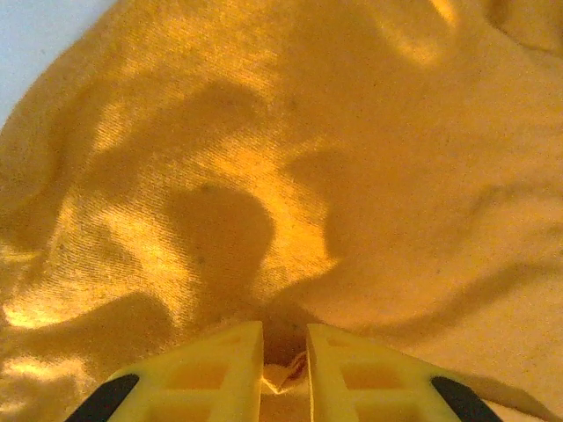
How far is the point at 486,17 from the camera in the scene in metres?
0.096

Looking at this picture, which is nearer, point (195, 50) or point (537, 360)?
point (195, 50)

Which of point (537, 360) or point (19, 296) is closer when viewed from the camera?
point (19, 296)

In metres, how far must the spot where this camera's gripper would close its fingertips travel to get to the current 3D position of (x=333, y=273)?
0.024

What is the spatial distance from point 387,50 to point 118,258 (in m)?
0.088

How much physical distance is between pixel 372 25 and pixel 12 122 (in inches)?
3.66

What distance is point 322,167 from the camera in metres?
0.094

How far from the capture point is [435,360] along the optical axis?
0.379ft

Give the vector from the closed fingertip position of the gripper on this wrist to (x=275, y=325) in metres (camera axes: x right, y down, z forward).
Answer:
(-0.003, -0.001, 0.010)

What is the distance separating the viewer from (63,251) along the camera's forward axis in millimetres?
89

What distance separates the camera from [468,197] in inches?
4.19

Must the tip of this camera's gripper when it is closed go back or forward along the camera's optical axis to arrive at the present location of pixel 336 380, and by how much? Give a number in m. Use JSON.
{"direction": "back", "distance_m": 0.030}

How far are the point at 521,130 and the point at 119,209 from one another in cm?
11.9

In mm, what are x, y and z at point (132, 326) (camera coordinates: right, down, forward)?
(-40, 31, 93)

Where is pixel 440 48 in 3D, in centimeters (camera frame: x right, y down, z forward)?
(4.3, -4.4, 9.2)

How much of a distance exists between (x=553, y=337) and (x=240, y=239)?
0.385 feet

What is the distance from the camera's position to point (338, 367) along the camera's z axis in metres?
0.069

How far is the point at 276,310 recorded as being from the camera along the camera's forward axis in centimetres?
10.3

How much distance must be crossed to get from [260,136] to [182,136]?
20 millimetres

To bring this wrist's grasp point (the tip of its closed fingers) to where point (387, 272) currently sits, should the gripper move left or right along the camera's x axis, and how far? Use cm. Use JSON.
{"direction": "right", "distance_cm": 3.2}

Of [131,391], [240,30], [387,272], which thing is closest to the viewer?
[131,391]

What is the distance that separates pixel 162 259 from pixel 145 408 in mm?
40

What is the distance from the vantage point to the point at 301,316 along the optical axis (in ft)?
0.344

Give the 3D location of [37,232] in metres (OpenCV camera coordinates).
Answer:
(-0.063, 0.005, 0.089)

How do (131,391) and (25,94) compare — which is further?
(25,94)

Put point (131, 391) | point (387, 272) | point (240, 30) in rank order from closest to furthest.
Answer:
point (131, 391) → point (240, 30) → point (387, 272)

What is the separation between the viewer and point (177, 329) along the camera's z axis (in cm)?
9.3
